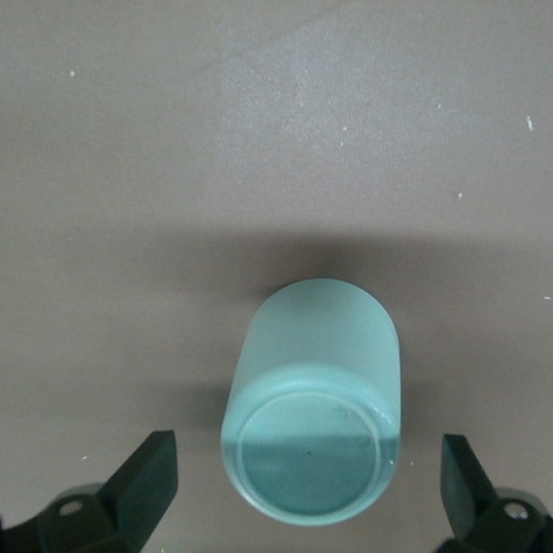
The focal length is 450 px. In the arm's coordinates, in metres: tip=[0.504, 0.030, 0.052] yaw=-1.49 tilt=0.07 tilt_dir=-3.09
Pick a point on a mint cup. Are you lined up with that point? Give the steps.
Mint cup: at (313, 408)
Going straight down, the gripper lands at: (313, 445)
Offset right in the image ≈ 0.002 m
Offset up in the image ≈ 0.027 m
Image right, in the arm's axes = (cos(yaw), sin(yaw)) = (cos(-1.49), sin(-1.49)) = (0.081, -0.997)
Image up, in the arm's axes = (-sin(yaw), cos(yaw)) = (0.997, 0.081)
Move = offset right · image right + offset up · image up = 0.002 · (0.081, -0.997) + 0.027 · (0.997, 0.081) = (0.027, 0.000) m
New position = tip + move = (0.504, 0.030) + (0.027, 0.000) = (0.531, 0.030) m
Length of the move = √(0.027² + 0.000²) = 0.027 m
Lined up (within 0.02 m)? 0.027 ≥ 0.02, so no
